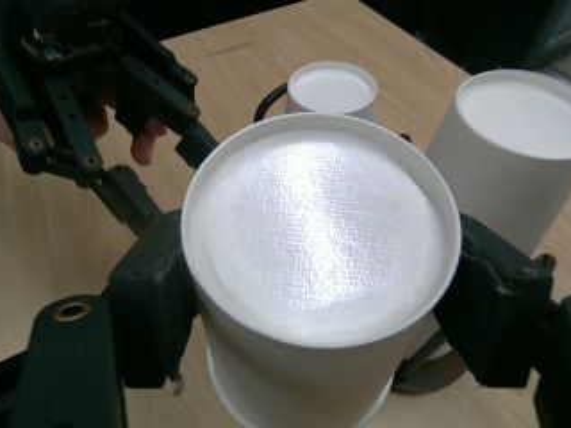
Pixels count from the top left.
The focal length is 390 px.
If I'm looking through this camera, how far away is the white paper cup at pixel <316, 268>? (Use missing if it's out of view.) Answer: Roughly 0.076 m from the viewpoint.
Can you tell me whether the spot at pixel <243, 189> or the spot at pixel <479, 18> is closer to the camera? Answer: The spot at pixel <243, 189> sits closer.
